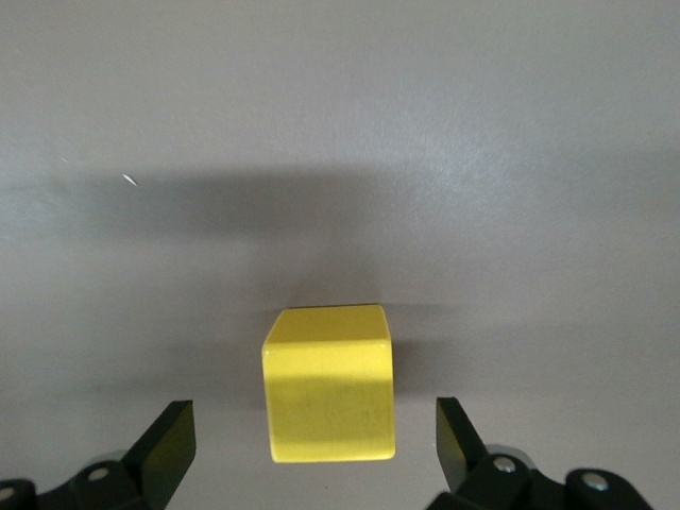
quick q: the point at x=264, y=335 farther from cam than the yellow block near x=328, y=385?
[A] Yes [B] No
A
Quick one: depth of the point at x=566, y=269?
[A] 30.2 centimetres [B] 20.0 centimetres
B
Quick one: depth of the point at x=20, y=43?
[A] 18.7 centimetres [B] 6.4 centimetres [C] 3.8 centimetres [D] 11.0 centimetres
A
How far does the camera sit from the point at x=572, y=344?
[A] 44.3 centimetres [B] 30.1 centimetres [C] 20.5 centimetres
C
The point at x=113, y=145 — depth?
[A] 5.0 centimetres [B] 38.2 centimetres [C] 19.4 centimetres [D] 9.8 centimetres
C
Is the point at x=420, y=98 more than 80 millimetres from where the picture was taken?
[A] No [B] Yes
B
